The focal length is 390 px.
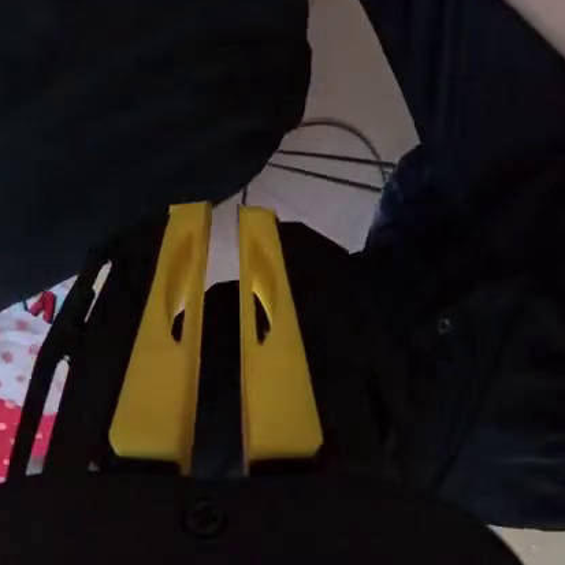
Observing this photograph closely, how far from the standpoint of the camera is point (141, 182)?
0.198 m

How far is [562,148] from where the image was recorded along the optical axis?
0.920 feet

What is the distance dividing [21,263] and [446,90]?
1.171ft

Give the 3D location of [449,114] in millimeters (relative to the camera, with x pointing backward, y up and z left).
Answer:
(-317, 146, -157)

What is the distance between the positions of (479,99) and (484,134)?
0.032 metres

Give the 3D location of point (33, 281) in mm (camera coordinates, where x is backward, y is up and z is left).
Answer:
(-192, -3, 141)

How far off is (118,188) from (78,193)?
0.022 metres

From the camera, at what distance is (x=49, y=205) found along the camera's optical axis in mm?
175

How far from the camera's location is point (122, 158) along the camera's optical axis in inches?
7.18

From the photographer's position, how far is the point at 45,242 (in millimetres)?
183

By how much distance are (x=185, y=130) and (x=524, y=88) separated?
0.936 feet

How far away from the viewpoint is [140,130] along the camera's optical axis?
7.14 inches

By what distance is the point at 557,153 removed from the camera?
0.284 metres

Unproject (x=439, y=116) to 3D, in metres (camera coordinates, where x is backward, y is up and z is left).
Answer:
(-0.326, 0.147, -0.151)

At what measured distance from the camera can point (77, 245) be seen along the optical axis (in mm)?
194

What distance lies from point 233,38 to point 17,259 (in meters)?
0.171

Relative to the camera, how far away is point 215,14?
16.7 centimetres

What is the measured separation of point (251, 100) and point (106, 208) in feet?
0.348
